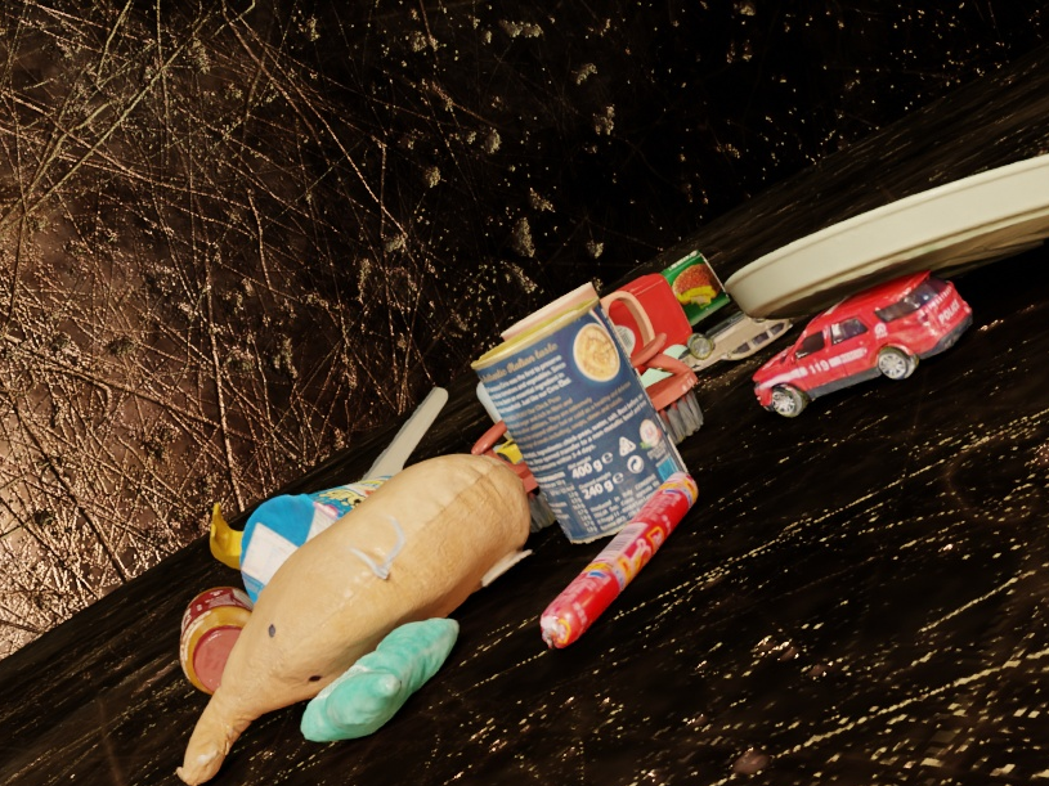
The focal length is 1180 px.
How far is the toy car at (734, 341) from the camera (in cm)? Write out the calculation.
Opposite edges: (689, 366), (787, 319)
Physical span ≈ 8.2 cm
Span in pixels = √((787 − 689)² + (366 − 319)²) = 109 px
Depth = focal length × physical span ÷ span in pixels = 1180 × 8.2 ÷ 109 = 88.8 cm
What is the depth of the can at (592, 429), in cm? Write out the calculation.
Opposite edges: (517, 323), (632, 517)
Physical span ≈ 11.9 cm
Span in pixels = √((632 − 517)² + (517 − 323)²) = 226 px
Depth = focal length × physical span ÷ span in pixels = 1180 × 11.9 ÷ 226 = 62.1 cm
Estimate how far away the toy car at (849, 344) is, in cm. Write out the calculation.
Opposite edges: (754, 390), (970, 306)
Physical span ≈ 12.0 cm
Span in pixels = √((970 − 754)² + (390 − 306)²) = 232 px
Depth = focal length × physical span ÷ span in pixels = 1180 × 12.0 ÷ 232 = 61.0 cm
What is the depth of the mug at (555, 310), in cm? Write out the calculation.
Opposite edges: (504, 331), (659, 367)
Physical span ≈ 12.9 cm
Span in pixels = √((659 − 504)² + (367 − 331)²) = 159 px
Depth = focal length × physical span ÷ span in pixels = 1180 × 12.9 ÷ 159 = 95.7 cm
